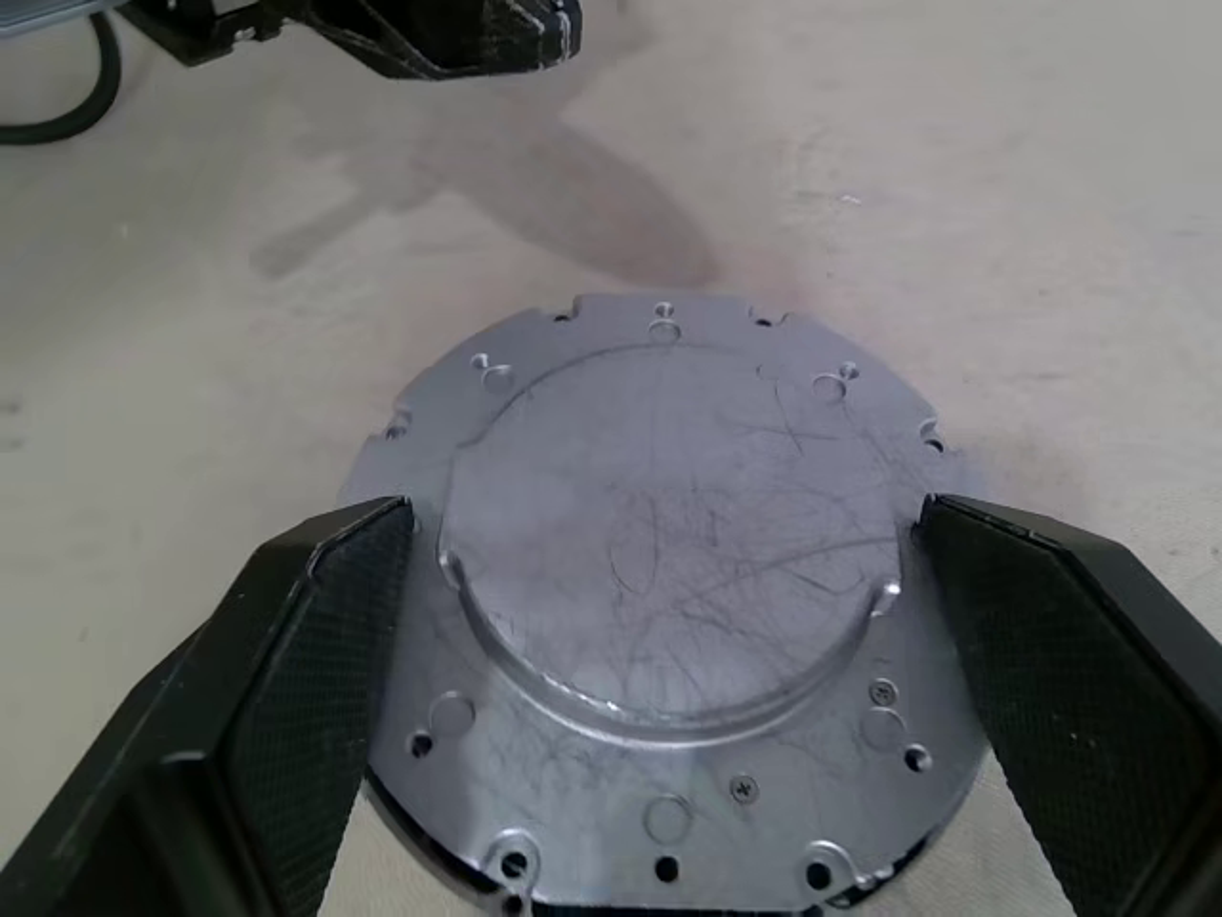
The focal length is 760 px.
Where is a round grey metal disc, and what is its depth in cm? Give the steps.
Location: (673, 644)
Endpoints: (402, 622), (932, 588)
Size in the image = √((932 − 402)² + (622 − 588)²) = 531 px
True size ≈ 6.6 cm
Distance = focal length × true size ÷ size in the image = 760 × 6.6 ÷ 531 = 9.4 cm
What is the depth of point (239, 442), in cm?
15.3
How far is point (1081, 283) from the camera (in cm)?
16.5
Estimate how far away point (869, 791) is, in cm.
8.3
